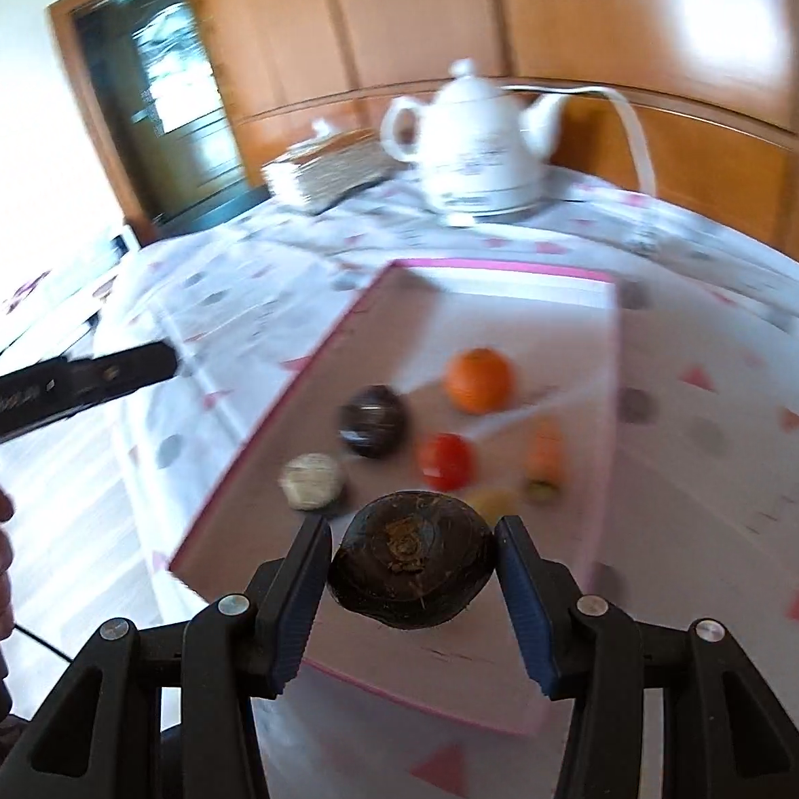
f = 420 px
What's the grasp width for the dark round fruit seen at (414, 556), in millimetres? 41 millimetres or so.
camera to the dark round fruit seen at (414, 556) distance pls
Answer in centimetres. Close to 11 centimetres.
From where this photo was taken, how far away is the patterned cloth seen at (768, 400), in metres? Maybe 0.22 metres.
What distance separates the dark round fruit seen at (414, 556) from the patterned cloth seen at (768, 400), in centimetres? Straight line: 28 centimetres.
